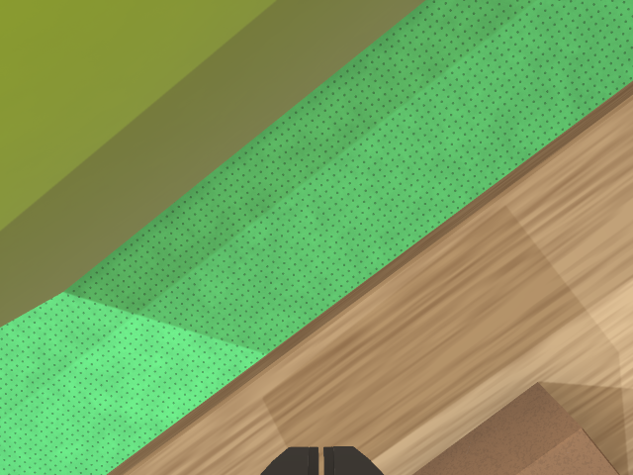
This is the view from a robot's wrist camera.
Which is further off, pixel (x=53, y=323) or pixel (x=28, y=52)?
It's pixel (x=53, y=323).

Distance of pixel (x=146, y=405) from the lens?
Close to 128.7 cm.

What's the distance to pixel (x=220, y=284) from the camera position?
123.5 cm or so.

